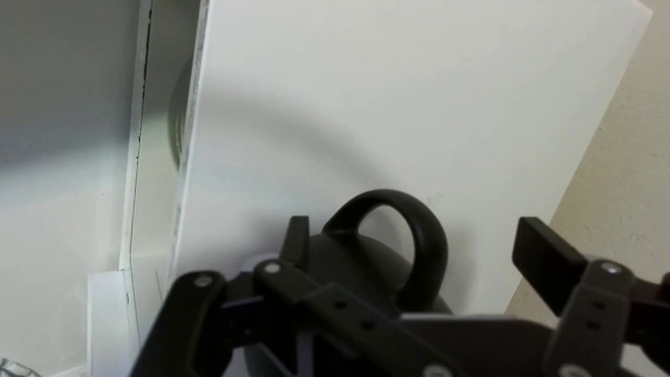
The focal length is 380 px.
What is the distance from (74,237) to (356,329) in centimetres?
51.2

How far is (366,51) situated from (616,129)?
14.52 inches

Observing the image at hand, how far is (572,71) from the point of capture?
302 millimetres

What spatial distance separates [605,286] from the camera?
0.336ft

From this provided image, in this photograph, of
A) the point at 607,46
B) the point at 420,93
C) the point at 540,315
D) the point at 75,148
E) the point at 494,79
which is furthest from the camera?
the point at 540,315

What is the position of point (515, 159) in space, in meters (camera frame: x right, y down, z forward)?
(0.146, -0.025, 0.316)

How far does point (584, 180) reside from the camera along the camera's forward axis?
460mm

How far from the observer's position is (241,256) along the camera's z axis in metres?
0.227

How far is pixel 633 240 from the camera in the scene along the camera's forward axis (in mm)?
417

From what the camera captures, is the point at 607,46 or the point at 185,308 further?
the point at 607,46

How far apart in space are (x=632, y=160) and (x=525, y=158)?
0.616 feet

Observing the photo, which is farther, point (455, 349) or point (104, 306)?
point (104, 306)

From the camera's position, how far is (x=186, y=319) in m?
0.092

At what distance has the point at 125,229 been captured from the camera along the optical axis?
0.492 m

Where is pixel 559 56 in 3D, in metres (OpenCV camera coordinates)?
(0.164, -0.100, 0.286)

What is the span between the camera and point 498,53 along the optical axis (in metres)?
0.257

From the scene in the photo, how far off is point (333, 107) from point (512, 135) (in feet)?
0.541

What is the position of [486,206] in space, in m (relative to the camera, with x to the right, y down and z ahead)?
(0.125, 0.013, 0.325)

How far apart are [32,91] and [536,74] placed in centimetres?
47.3

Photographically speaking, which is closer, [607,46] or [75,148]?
[607,46]

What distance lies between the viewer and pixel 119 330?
414mm

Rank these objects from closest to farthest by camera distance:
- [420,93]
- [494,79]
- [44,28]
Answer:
[420,93] → [494,79] → [44,28]

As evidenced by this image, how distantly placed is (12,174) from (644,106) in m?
0.678
